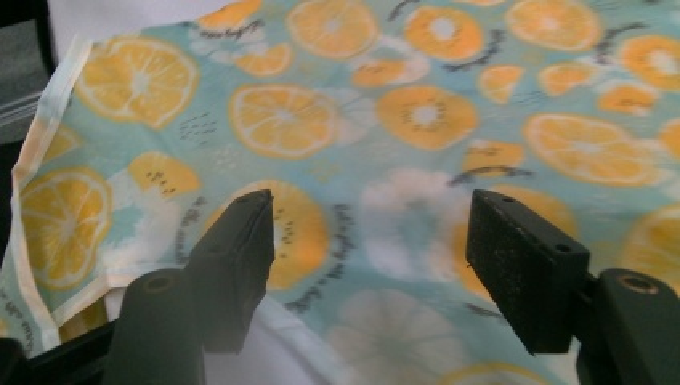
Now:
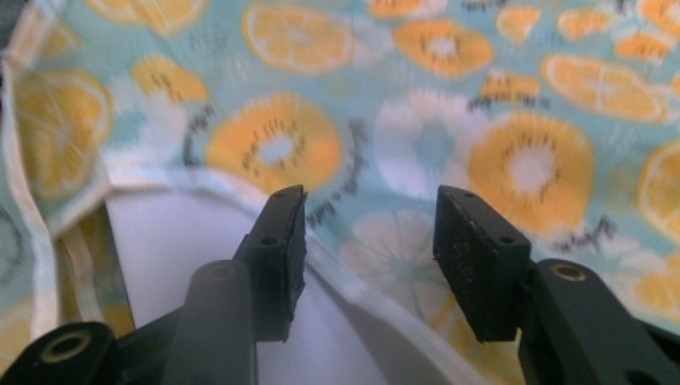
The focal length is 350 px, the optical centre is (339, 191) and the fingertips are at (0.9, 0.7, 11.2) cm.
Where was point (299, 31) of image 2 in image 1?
[284, 112]
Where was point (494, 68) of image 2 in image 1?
[477, 135]
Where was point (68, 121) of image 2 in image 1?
[72, 214]
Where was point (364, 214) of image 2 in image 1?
[350, 295]
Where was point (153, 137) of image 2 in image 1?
[148, 231]
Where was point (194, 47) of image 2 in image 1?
[186, 138]
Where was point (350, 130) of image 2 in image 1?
[335, 215]
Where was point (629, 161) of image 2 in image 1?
[612, 231]
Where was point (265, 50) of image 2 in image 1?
[252, 136]
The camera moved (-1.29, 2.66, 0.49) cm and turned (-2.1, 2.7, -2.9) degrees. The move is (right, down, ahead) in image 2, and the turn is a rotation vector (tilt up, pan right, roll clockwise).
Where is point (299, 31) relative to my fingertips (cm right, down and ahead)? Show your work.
Same point in image 1: (284, 112)
Lens distortion: small
With the camera's turn undone = (284, 112) rotated by (2.1, -2.7, 2.9) degrees = (271, 95)
Shift in y = 95 - 31 = 64 px
Pixels from centre = 95 - 191 = -96 px
Depth = (focal length · move down - pixels from centre · move ahead) / shift = (350 · 2.66 - (-96) · 0.49) / 64 = (931 - (-47.04)) / 64 = 978.04 / 64 = 15.3 cm
Right of the camera = (x - centre x) · depth / focal length = (299 - 339) · 15.3 / 350 = -1.7 cm
Down from the camera = (y - centre y) · depth / focal length = (31 - 191) · 15.3 / 350 = -7.0 cm
Offset = (right, down, depth) - fingertips = (-1.7, -7.0, 15.3) - (0.9, 0.7, 11.2) = (-2.6, -7.7, 4.1) cm
Between the fingers? no
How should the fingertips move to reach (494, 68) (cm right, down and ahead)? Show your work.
Same point in image 1: (477, 135)
Lens distortion: small
With the camera's turn undone = (477, 135) rotated by (2.1, -2.7, 2.9) degrees = (462, 129)
Shift in y = 129 - 68 = 61 px
Pixels from centre = 129 - 191 = -62 px
Depth = (focal length · move down - pixels from centre · move ahead) / shift = (350 · 2.66 - (-62) · 0.49) / 61 = (931 - (-30.38)) / 61 = 961.38 / 61 = 15.8 cm
Right of the camera = (x - centre x) · depth / focal length = (494 - 339) · 15.8 / 350 = 7.0 cm
Down from the camera = (y - centre y) · depth / focal length = (68 - 191) · 15.8 / 350 = -5.6 cm
Offset = (right, down, depth) - fingertips = (7.0, -5.6, 15.8) - (0.9, 0.7, 11.2) = (6.1, -6.3, 4.6) cm
Between the fingers? no
